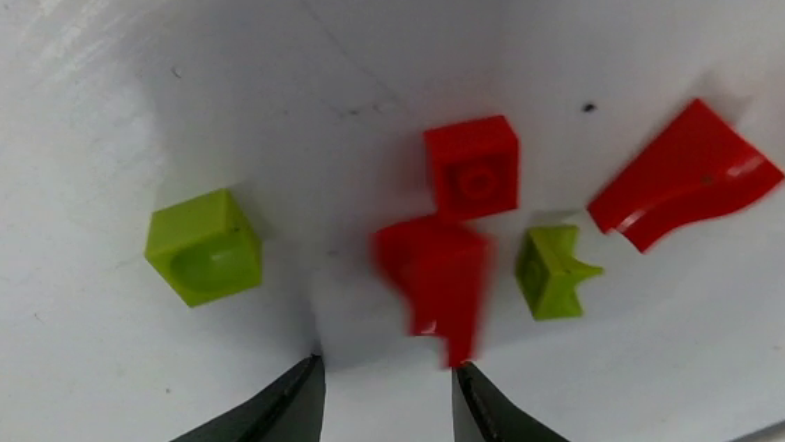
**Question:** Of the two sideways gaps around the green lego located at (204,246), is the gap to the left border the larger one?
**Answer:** no

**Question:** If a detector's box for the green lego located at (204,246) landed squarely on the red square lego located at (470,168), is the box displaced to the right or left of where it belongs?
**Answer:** right

